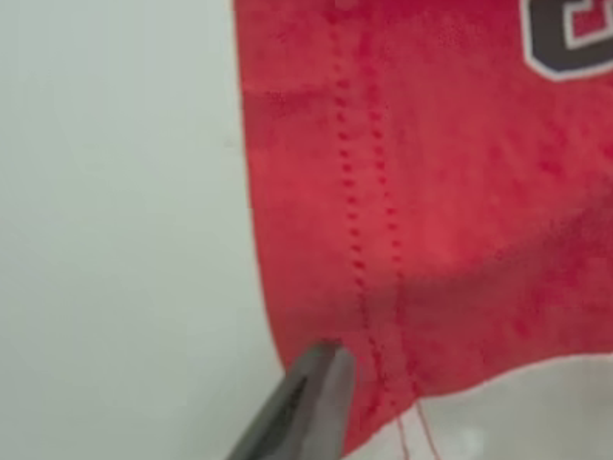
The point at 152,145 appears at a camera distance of 26.6 in.
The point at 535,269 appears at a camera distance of 4.4 in.
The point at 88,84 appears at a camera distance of 24.8 in.
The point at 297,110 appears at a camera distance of 4.5 in.
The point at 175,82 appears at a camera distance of 26.3 in.
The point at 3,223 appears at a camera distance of 24.7 in.
